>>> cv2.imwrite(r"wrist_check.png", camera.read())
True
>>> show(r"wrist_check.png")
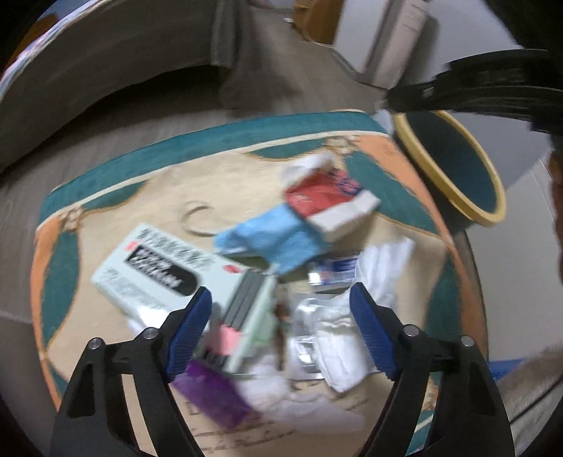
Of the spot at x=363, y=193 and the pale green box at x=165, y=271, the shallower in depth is the pale green box at x=165, y=271.
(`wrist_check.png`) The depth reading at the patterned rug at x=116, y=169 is 7 inches.
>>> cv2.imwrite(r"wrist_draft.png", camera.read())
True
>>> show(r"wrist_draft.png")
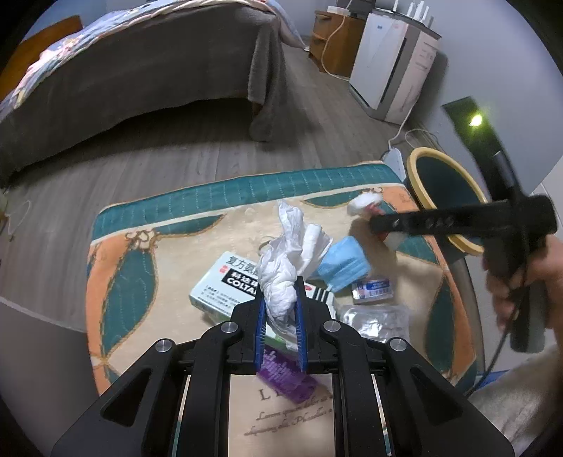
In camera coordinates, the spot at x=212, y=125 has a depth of 29 inches.
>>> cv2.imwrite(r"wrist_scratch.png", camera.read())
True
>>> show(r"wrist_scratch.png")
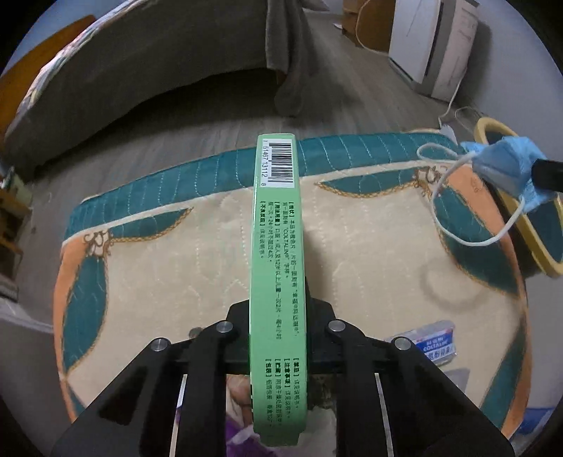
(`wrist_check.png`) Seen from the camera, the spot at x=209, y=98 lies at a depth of 24 inches.
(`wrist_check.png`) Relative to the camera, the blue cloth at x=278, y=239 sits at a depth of 6 inches.
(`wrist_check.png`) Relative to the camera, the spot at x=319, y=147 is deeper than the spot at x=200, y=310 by 5 inches.
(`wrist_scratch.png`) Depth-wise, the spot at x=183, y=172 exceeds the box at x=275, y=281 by 4 inches.
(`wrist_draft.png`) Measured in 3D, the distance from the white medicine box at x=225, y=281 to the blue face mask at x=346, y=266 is 5 inches.
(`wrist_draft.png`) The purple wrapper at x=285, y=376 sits 6 inches from the camera.
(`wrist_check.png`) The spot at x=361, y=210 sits 7 inches from the camera.
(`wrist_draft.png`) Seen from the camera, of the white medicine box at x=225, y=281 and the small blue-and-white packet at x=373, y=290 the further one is the small blue-and-white packet.
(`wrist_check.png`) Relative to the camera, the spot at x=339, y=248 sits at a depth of 7 inches.
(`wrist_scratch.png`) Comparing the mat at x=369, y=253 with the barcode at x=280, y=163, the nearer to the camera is the barcode.
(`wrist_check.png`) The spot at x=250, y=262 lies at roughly 7 inches from the camera.
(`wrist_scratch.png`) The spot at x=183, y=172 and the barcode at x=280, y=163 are 5 inches apart.
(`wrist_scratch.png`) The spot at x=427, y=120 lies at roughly 22 inches from the camera.
